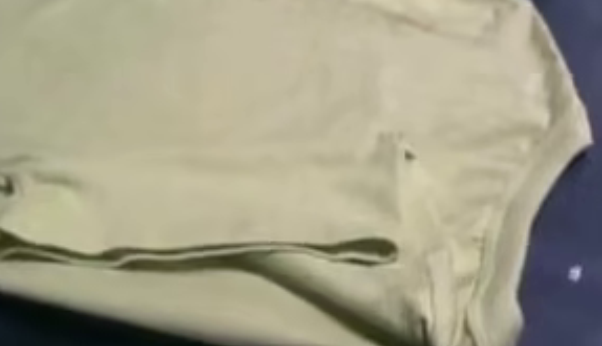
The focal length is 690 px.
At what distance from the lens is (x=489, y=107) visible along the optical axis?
1.139 feet

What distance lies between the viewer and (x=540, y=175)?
307mm

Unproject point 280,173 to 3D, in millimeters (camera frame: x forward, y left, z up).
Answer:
(323, 8, 0)

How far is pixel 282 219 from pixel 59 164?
0.106 metres

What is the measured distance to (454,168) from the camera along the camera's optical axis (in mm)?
316

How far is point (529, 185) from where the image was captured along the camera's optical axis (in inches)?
11.91

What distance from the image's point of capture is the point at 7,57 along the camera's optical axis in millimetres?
427

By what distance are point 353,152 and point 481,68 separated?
0.099 metres

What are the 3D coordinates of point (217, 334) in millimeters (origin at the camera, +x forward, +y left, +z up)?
(265, 31, -61)

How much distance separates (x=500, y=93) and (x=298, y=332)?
0.174m

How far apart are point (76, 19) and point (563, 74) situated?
0.961 feet

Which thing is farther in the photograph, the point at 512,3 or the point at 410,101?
the point at 512,3

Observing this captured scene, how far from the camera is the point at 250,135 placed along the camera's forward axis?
34.6 cm

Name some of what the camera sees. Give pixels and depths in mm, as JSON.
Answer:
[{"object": "shirt", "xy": [154, 82], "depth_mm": 388}]

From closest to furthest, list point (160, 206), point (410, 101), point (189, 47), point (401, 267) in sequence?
point (401, 267) < point (160, 206) < point (410, 101) < point (189, 47)

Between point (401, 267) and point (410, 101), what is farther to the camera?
point (410, 101)

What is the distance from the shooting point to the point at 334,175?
31.6 centimetres

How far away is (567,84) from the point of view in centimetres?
34.7
